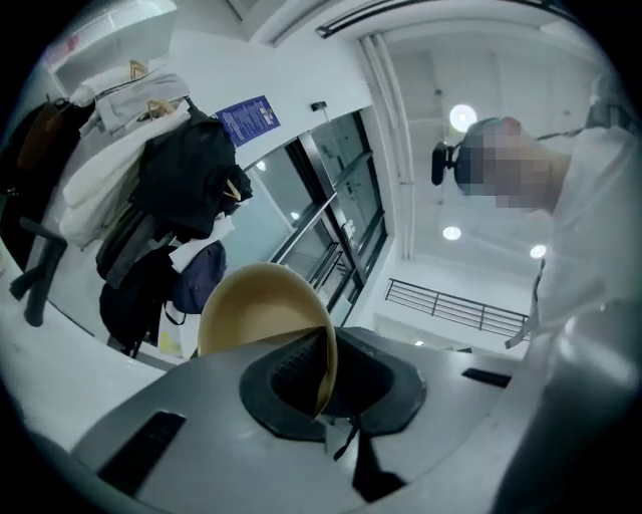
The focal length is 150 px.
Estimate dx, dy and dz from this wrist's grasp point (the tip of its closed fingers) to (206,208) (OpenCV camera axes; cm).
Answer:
(-48.1, -23.8, 39.6)

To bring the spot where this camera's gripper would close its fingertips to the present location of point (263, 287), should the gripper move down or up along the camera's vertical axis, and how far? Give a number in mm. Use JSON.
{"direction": "up", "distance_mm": 26}

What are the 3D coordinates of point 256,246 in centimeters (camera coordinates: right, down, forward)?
(-70.7, -8.1, 150.1)

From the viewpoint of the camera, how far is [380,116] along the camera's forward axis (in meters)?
2.252

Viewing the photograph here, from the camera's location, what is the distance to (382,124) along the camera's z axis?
2.360 m

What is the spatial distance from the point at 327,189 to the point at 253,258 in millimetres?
1306

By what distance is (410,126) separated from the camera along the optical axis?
7.995ft

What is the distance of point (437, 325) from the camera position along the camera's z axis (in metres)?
3.292

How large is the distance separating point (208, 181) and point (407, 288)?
16.472ft

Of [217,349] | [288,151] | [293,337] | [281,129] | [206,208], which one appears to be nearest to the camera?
[293,337]

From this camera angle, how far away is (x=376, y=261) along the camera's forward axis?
407.1 cm

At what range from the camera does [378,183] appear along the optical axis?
3.394 metres

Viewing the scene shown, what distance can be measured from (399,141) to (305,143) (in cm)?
234.3

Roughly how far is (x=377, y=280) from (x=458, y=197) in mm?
2974

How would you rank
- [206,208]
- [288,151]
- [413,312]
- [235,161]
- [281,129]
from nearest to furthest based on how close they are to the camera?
[206,208], [235,161], [281,129], [288,151], [413,312]

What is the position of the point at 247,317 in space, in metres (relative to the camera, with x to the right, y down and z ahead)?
(-0.069, 0.057, 0.122)

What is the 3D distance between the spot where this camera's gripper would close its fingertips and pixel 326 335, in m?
0.020

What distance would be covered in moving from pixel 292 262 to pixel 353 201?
178.7 centimetres

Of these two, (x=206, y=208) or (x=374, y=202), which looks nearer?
(x=206, y=208)

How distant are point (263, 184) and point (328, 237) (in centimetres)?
128.4

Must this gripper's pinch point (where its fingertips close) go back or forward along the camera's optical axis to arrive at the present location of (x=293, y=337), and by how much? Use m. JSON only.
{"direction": "back", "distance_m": 0.029}

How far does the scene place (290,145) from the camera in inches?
58.88

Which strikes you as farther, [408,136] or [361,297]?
[361,297]

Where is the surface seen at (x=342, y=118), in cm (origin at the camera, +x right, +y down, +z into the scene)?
(33.0, -244.5, 219.4)

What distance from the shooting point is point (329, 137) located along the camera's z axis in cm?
207.2

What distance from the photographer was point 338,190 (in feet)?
7.830

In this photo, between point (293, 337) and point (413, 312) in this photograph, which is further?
point (413, 312)
